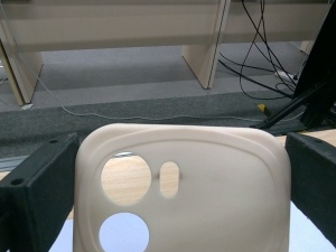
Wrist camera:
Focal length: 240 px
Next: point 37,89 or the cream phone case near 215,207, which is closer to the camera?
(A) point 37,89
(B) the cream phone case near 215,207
(B) the cream phone case near 215,207
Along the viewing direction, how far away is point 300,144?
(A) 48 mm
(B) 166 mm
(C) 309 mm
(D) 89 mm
(D) 89 mm
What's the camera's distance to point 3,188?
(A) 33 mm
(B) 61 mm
(B) 61 mm
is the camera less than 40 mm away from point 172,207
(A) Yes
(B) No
(B) No
